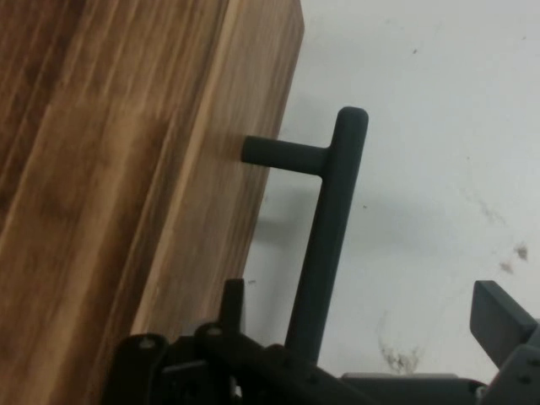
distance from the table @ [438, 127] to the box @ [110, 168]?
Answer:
20 centimeters.
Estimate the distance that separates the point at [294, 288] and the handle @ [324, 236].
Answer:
8 centimeters.
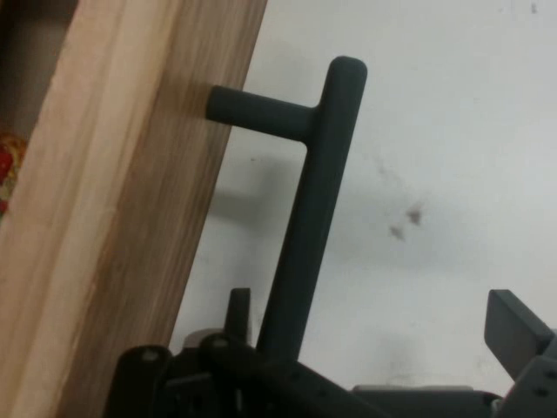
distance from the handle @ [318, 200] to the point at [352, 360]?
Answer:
11 centimeters.
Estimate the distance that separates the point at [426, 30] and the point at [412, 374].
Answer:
17 centimeters.
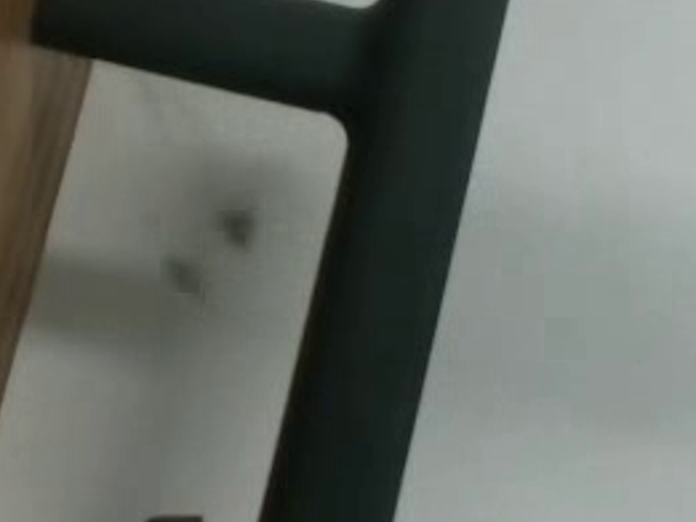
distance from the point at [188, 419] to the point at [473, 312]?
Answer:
5 centimeters.
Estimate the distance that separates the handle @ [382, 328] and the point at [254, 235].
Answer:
10 centimeters.
